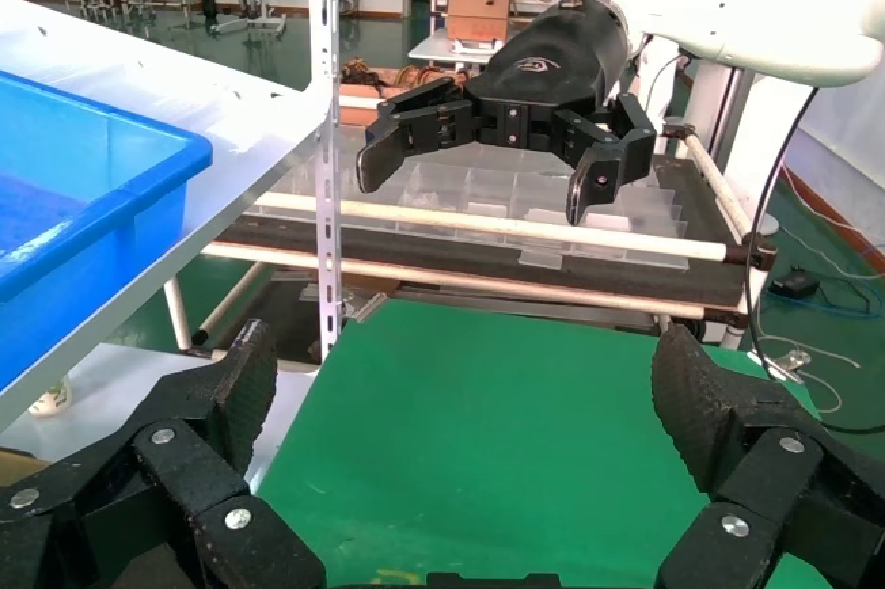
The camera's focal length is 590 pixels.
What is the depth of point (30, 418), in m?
0.775
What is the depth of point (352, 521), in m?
0.535
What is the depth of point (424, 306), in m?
0.842
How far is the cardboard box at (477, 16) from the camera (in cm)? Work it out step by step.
Physical size ≈ 30.6 cm
Opposite edges: (447, 15), (508, 18)
Apparent size = √((508 − 447)² + (18 − 15)²) = 61 px
Depth = focal length × physical size / apparent size = 590 × 30.6 / 61 = 296.0 cm
